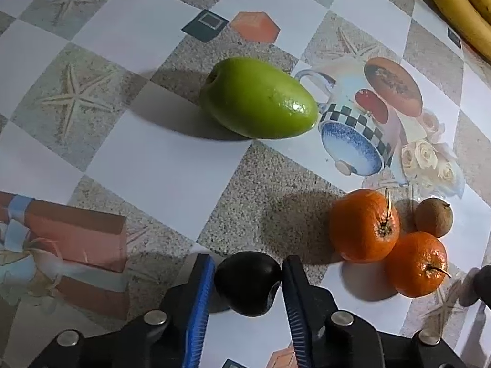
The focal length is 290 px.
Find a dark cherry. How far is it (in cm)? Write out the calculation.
Location: (247, 291)
Endpoints: (234, 311), (258, 251)
Size in the image = √((258 - 234)² + (311 - 251)²) = 65 px
Real size ≈ 2.8 cm
Distance = focal length · real size / size in the image = 290 · 2.8 / 65 = 12.5 cm
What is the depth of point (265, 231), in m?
0.14
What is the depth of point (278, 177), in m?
0.15
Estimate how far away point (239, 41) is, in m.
0.16
